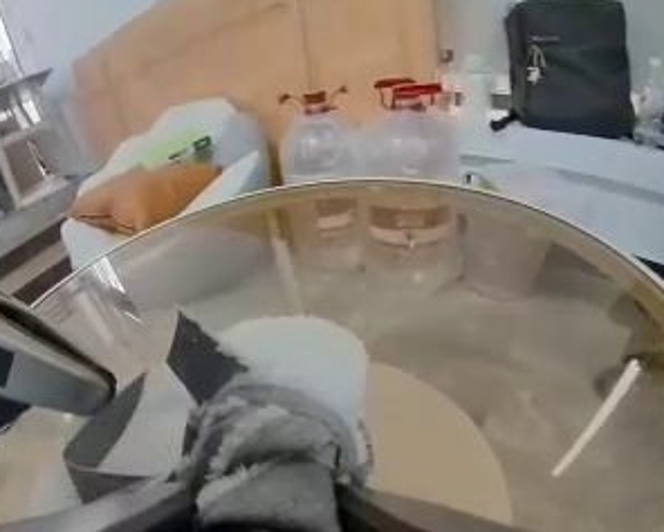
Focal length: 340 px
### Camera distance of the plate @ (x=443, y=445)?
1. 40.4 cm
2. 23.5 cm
1. 40.4 cm

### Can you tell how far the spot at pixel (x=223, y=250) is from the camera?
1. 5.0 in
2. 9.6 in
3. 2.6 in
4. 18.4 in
4. 18.4 in

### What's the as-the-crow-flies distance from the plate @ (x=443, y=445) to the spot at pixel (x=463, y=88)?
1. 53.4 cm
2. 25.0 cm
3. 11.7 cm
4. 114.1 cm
4. 114.1 cm

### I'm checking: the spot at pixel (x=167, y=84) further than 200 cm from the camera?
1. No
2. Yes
1. No

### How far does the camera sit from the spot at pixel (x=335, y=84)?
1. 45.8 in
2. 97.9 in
1. 45.8 in

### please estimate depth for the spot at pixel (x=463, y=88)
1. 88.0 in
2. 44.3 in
2. 44.3 in

